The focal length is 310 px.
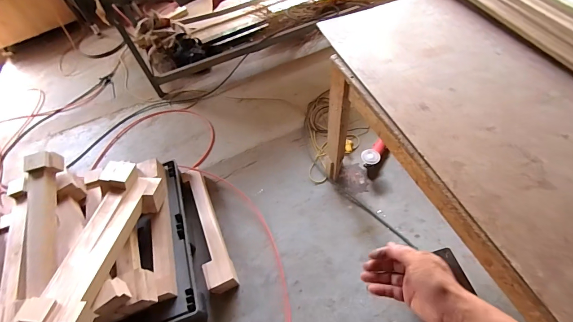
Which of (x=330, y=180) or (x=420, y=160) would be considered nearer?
(x=420, y=160)

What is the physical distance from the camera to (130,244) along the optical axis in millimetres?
1233

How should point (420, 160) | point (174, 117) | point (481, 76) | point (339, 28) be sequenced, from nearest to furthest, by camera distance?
point (420, 160)
point (481, 76)
point (339, 28)
point (174, 117)

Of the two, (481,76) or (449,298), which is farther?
(481,76)

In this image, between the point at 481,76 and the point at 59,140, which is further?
the point at 59,140

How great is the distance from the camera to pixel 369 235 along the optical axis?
1.43m

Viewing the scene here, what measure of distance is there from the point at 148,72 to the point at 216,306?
4.840 feet

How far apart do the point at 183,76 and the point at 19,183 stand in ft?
3.71

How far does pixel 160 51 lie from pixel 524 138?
6.799 feet

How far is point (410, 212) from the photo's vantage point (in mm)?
1458

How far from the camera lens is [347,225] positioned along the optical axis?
1.46 m

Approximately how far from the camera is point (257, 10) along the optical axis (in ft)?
7.20

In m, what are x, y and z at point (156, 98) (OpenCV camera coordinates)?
(-0.895, -0.431, 2.101)

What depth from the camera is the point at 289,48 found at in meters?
2.17

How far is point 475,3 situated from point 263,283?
1382mm

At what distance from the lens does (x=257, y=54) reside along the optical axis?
6.975 feet

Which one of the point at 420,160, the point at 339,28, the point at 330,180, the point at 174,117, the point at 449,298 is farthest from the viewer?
the point at 174,117

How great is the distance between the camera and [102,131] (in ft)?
6.63

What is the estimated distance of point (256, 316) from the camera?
51.46 inches

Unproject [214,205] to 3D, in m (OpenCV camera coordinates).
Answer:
(-0.372, 0.228, 1.576)

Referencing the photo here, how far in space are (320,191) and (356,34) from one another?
0.78 metres

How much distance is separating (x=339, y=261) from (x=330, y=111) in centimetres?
67.2

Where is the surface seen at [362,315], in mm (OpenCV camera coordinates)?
(316, 648, 1275)
